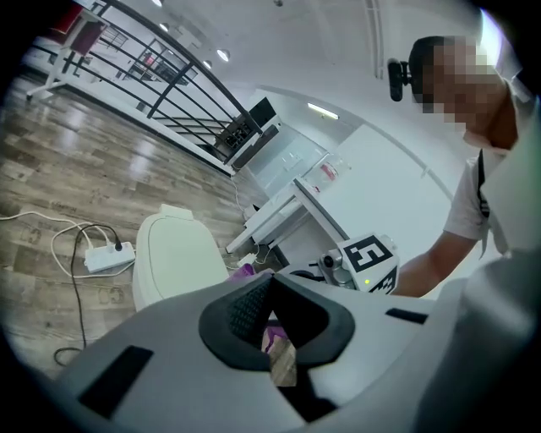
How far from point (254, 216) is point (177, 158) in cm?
114.8

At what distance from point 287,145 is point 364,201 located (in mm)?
3782

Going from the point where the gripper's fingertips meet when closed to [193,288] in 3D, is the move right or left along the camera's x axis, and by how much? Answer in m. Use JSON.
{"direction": "left", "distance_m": 0.168}

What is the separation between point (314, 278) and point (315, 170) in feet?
4.203

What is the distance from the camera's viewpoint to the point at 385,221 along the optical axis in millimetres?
1022

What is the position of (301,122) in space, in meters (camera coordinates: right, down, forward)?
(1.079, -3.122, 3.821)

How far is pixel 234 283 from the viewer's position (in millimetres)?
84

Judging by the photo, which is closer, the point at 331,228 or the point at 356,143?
the point at 331,228

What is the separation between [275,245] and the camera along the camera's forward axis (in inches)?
62.26

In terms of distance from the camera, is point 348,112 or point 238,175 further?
point 238,175

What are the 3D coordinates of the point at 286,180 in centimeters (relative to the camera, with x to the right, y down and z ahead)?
(52.7, -99.9, 390.6)

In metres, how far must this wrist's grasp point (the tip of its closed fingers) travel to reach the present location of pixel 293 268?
0.100

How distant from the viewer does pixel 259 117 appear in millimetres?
4021

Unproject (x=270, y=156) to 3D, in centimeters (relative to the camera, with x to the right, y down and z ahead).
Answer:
(-0.1, -199.6, 437.1)

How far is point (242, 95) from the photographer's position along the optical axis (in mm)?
3154

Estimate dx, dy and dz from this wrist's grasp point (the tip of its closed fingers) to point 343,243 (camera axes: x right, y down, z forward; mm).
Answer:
(105, -6, 69)

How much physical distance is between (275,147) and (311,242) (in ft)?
13.247

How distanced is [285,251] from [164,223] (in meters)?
1.409

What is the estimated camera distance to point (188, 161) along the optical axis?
1406mm

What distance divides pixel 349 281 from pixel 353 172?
4.869ft

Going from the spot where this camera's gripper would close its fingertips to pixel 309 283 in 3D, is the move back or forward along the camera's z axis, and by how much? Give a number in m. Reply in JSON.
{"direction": "back", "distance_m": 0.025}

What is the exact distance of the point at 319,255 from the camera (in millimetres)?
1324

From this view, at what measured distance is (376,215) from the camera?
3.483 ft

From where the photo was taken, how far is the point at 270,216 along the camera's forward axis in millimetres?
856

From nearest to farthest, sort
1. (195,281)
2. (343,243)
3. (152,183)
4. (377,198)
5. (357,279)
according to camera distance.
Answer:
(357,279)
(343,243)
(195,281)
(152,183)
(377,198)

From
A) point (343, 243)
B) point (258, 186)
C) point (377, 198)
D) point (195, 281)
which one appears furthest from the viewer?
point (258, 186)

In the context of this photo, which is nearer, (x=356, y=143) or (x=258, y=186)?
(x=356, y=143)
